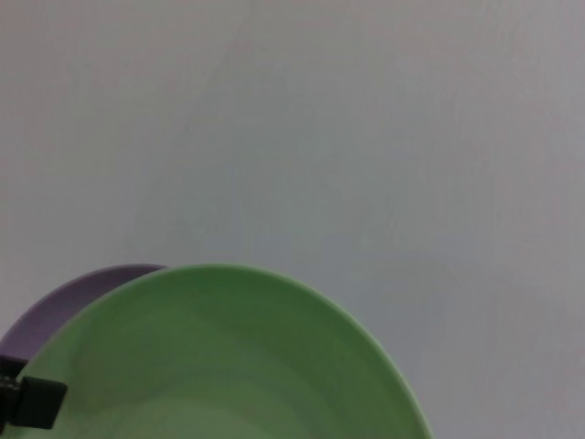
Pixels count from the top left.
The distance between the lens and the spot at (537,148) is 22.0 in.
Looking through the camera, the spot at (42,261) is about 22.8 in away.
In camera coordinates, the spot at (428,356) has a depth of 20.9 in.
The depth of the spot at (113,100) is 24.0 in.
